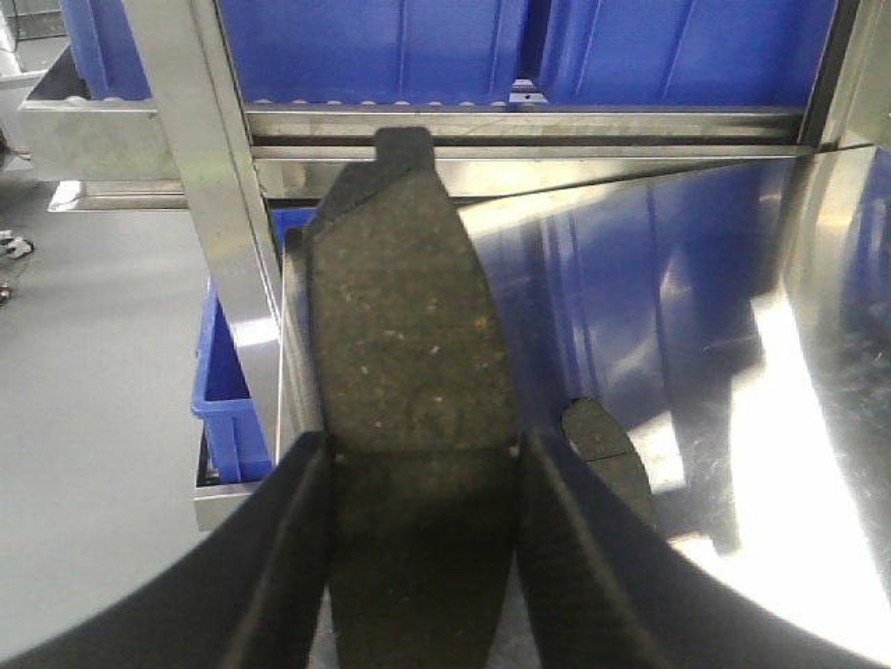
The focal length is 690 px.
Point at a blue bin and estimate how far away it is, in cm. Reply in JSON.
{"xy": [614, 52], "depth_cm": 71.0}
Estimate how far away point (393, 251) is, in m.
0.113
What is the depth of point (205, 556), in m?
0.077
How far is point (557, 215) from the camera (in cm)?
64.2
